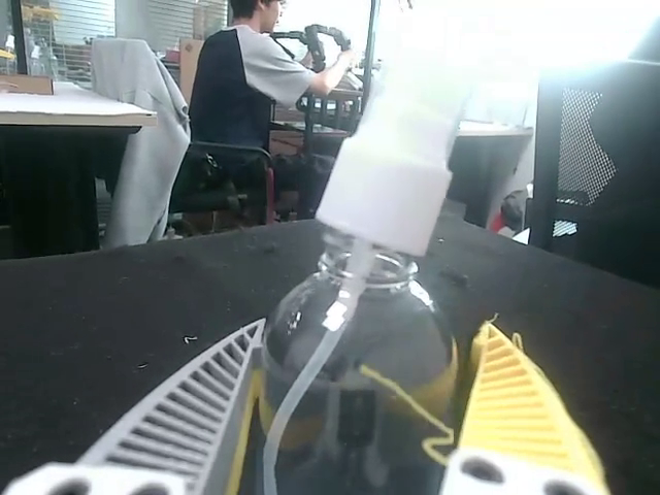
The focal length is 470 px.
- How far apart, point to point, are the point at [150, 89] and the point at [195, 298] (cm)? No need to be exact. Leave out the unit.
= 129
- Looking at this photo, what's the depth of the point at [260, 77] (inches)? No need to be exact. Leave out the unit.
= 69
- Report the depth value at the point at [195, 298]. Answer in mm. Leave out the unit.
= 285
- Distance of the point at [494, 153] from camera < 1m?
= nope
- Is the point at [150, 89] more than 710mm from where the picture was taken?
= yep
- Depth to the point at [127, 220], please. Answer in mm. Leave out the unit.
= 1420
